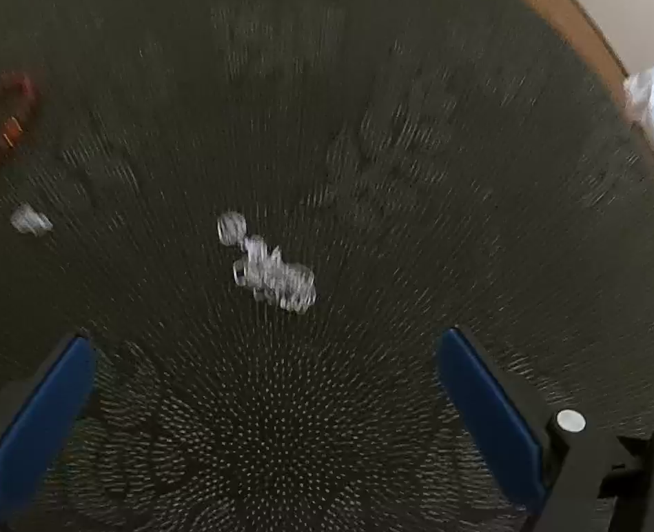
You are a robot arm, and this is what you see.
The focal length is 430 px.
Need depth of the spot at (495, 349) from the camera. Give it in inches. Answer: 7.1 inches
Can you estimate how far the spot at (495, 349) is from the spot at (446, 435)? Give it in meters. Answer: 0.045 meters
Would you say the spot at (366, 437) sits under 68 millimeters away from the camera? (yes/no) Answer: no
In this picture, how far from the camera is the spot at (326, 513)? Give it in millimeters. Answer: 147 millimeters
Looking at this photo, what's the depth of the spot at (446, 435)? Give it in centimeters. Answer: 16.5 centimeters
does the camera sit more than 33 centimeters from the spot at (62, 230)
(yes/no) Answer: no
